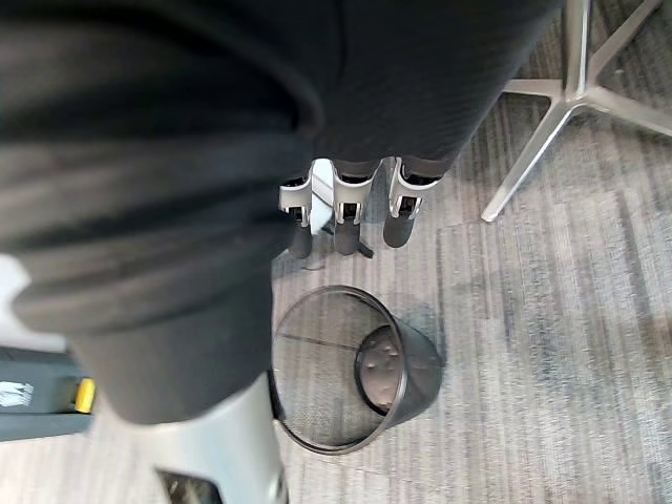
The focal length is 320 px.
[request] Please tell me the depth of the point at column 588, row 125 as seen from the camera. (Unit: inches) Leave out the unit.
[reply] 20.2
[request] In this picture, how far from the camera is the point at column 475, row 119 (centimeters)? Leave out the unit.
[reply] 7.1
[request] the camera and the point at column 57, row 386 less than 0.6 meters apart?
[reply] No.
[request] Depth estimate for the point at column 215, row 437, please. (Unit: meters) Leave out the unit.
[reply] 0.067
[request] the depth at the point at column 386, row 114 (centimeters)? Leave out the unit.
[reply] 6.3
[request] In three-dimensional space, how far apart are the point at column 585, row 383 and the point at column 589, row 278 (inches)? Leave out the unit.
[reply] 6.1
